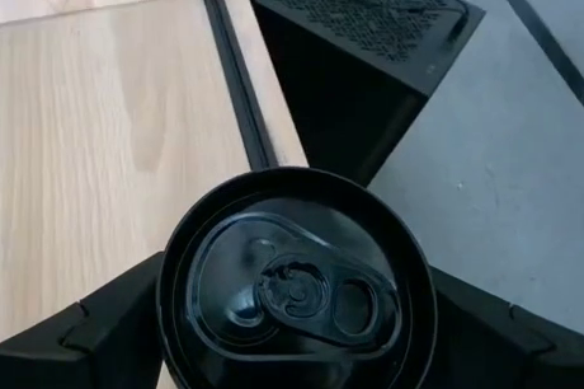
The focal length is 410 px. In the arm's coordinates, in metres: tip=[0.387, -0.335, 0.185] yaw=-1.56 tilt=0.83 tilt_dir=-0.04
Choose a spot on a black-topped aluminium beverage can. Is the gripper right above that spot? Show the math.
Black-topped aluminium beverage can: pixel (296, 286)
Going straight down, the gripper lands at: (283, 270)
Offset right in the picture ≈ -0.003 m
Offset up in the picture ≈ -0.013 m
Picture right, in the arm's axes = (cos(yaw), sin(yaw)) = (cos(-1.56), sin(-1.56)) = (0.011, -1.000)
Picture up, in the arm's axes = (-sin(yaw), cos(yaw)) = (1.000, 0.011)
Move = offset right · picture right + offset up · picture up = -0.003 · (0.011, -1.000) + (-0.013) · (1.000, 0.011) = (-0.013, 0.003) m
Goal = tip + move = (0.387, -0.335) + (-0.013, 0.003) = (0.374, -0.332) m
Length of the move = √((-0.013)² + 0.003²) = 0.013 m
Lined up (within 0.02 m)? 0.013 < 0.02, so yes
